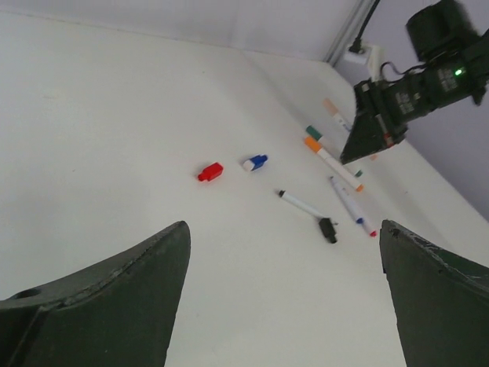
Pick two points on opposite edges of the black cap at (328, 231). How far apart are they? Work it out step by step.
True size ≈ 3.2 cm
Endpoints: (323, 219), (333, 242)
Size in pixels = √((333 - 323)² + (242 - 219)²) = 25 px
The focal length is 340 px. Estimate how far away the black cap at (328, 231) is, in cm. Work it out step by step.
Depth = focal length · true size / size in pixels = 340 · 3.2 / 25 = 43.5 cm
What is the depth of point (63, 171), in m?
0.317
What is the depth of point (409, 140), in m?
0.813
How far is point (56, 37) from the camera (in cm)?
44.6
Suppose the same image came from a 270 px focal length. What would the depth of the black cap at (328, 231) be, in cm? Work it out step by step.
Depth = focal length · true size / size in pixels = 270 · 3.2 / 25 = 34.6 cm
